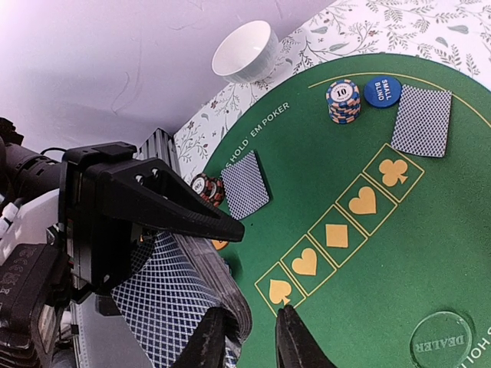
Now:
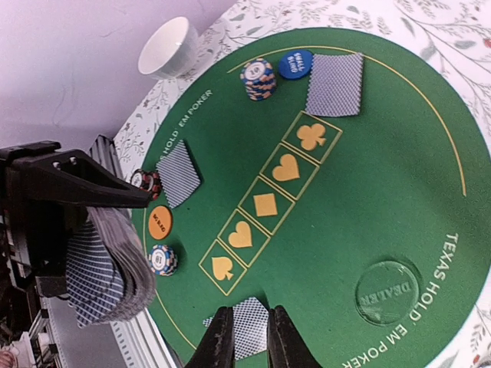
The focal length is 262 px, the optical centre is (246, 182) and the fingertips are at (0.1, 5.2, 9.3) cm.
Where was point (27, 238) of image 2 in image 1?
[92, 255]
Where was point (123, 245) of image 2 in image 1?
[233, 296]
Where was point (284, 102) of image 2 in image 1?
[368, 130]
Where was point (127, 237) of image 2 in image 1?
[235, 285]
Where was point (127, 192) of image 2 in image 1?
[220, 222]
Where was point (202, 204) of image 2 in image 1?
[268, 222]
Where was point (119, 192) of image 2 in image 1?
[212, 222]
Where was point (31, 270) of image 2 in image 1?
[88, 284]
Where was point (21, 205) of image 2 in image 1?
[91, 217]
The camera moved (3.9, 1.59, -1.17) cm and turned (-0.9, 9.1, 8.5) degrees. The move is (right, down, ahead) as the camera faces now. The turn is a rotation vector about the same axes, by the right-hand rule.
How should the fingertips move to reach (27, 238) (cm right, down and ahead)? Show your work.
Match in image 1: (92, 255)
Lens distortion: noticeable, but triangulation still works here
With the camera's turn undone = (92, 255) rotated by (0.9, -9.1, -8.5) degrees = (45, 286)
Parallax in y = 286 - 238 = 48 px
Pixels from centre = 286 - 182 = 104 px
Depth = (focal length * move down - pixels from centre * move ahead) / parallax = (262 * 1.59 - 104 * (-1.17)) / 48 = (416.58 - (-121.68)) / 48 = 538.26 / 48 = 11.2 cm
Right of the camera ~ -12.7 cm
Down from the camera ~ 3.3 cm
From the fingertips = (right, down, depth) - fingertips = (-12.7, 3.3, 11.2) - (0.1, 5.2, 9.3) = (-12.8, -1.9, 1.9) cm
Between the fingers? no
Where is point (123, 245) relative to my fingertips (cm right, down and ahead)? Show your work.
Match in image 1: (233, 296)
Lens distortion: too large to triangulate
Estimated depth ~ 10.3 cm
Right of the camera ~ -5.3 cm
Down from the camera ~ 2.8 cm
From the fingertips = (right, down, depth) - fingertips = (-5.3, 2.8, 10.3) - (0.1, 5.2, 9.3) = (-5.4, -2.4, 1.0) cm
Between the fingers? no
